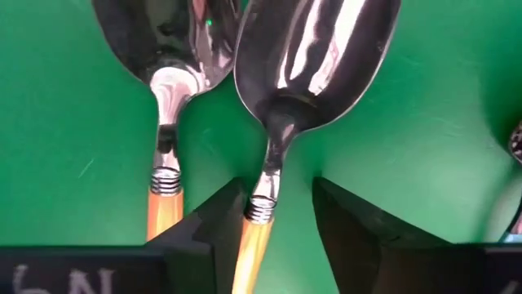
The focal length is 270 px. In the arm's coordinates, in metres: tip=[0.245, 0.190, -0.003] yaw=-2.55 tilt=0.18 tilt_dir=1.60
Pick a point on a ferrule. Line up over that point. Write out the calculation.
Ferrule: at (261, 207)
Going straight down, the gripper lands at: (285, 190)
Gap right in the image ≈ -0.008 m
Gap up in the image ≈ 0.001 m
Image right, in the arm's axes = (cos(yaw), sin(yaw)) = (cos(-2.55), sin(-2.55)) = (-0.830, -0.558)
Image up, in the arm's axes = (-sin(yaw), cos(yaw)) = (0.558, -0.830)
Move = gap right × image right + gap up × image up = -0.008 × (-0.830, -0.558) + 0.001 × (0.558, -0.830) = (0.007, 0.004) m
Target = tip + move = (0.245, 0.190) + (0.007, 0.004) = (0.252, 0.194) m
Distance to move = √(0.007² + 0.004²) = 0.008 m
Lined up before moving (within 0.02 m)? 0.008 < 0.02, so yes
